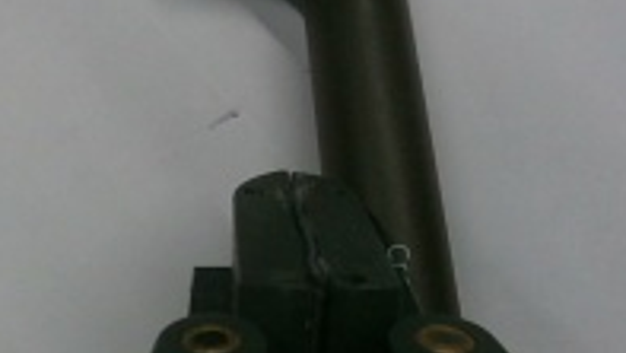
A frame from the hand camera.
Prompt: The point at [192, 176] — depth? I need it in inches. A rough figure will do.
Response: 5 in

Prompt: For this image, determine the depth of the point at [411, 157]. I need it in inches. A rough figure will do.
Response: 4 in

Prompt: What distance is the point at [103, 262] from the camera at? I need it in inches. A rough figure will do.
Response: 5 in

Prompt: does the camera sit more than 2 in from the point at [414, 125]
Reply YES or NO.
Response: YES

